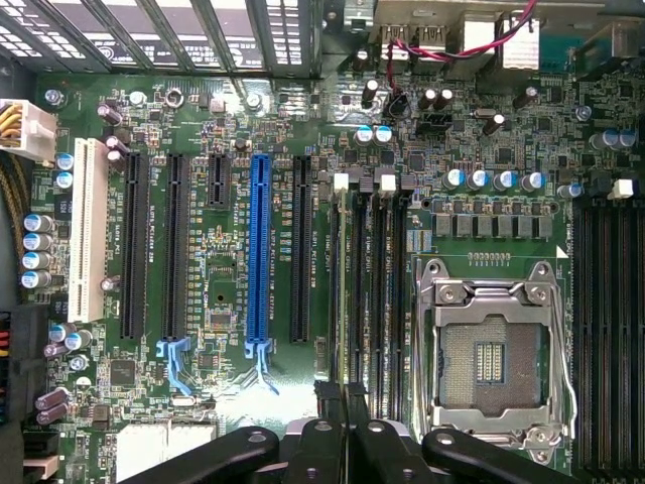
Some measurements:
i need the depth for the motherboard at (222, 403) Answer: 19.6 cm
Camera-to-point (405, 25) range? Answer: 18.4 cm
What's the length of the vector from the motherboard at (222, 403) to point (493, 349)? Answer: 13.8 cm
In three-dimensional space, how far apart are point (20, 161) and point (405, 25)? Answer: 19.5 cm
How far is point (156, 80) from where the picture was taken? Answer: 20.1 cm
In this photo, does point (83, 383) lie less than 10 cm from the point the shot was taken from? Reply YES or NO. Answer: NO
